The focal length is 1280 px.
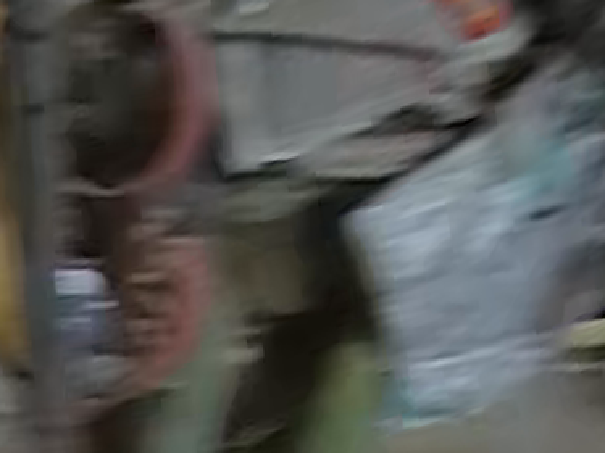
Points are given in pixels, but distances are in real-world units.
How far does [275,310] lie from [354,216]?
172mm

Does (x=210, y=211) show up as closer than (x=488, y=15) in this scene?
Yes

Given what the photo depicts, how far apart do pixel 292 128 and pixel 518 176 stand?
0.567 feet

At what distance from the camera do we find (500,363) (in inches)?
39.71

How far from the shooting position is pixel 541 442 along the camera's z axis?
3.120ft

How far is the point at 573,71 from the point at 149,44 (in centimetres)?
34.2

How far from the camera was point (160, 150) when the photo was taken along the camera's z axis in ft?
2.94

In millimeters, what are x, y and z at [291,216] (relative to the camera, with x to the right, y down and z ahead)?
(-9, -7, 1001)

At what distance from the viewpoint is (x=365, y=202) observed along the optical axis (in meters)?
0.92

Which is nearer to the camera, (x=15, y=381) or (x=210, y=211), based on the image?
(x=15, y=381)

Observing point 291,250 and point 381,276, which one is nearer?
point 381,276

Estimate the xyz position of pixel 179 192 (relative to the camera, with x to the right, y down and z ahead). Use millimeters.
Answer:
(-92, -26, 963)

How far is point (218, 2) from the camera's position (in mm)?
949

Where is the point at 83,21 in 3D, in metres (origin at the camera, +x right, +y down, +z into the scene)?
(-0.164, -0.153, 0.952)

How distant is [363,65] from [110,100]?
214 millimetres

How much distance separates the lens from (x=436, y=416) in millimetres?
962

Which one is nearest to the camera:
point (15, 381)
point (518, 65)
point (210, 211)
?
point (15, 381)

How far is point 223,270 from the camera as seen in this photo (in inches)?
40.08

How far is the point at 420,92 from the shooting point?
35.91 inches

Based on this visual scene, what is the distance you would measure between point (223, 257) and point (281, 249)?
0.05 meters

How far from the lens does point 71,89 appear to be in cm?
98.9

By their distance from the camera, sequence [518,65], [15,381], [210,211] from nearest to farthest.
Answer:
[15,381]
[210,211]
[518,65]

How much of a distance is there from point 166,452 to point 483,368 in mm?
299
